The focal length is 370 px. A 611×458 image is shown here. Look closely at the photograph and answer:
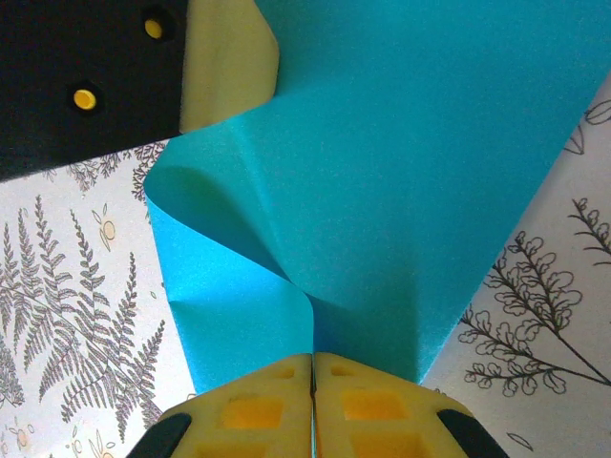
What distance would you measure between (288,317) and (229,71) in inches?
2.45

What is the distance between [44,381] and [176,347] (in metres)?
0.103

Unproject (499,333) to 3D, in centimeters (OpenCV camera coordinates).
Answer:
(4.0, 2.2, 7.8)

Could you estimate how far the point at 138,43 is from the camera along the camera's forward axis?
0.061 metres

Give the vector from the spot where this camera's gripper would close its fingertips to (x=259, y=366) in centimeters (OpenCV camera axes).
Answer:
(-1.5, 0.4, 1.3)

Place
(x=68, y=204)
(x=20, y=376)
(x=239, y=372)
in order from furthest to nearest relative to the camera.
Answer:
(x=20, y=376) > (x=68, y=204) > (x=239, y=372)

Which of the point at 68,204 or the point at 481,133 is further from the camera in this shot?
the point at 68,204

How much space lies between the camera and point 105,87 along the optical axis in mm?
60

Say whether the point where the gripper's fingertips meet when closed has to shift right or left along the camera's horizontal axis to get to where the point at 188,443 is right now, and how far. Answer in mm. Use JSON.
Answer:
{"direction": "left", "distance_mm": 19}

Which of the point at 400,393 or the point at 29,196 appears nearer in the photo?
the point at 400,393

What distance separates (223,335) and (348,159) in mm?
64

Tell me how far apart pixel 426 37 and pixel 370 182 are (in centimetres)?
3.3

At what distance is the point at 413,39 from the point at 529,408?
81 millimetres

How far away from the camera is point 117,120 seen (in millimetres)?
62

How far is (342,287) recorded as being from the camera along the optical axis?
9.3cm

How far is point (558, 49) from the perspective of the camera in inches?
2.68

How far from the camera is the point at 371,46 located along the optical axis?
0.086 m

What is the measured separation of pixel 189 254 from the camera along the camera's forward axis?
11.5cm

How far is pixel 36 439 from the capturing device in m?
0.189

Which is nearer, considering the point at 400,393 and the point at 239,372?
the point at 400,393

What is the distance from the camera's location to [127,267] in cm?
14.1

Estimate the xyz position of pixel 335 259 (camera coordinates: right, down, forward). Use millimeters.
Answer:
(7, 8, 93)

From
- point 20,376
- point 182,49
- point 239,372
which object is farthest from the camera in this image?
point 20,376

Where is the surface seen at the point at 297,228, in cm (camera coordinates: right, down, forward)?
(-0.3, 0.0, 9.8)

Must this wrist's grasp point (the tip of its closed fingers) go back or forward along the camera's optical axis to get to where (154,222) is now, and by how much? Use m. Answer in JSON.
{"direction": "forward", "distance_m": 0.032}

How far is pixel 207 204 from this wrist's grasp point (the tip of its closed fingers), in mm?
56

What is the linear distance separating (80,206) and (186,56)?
0.385 feet
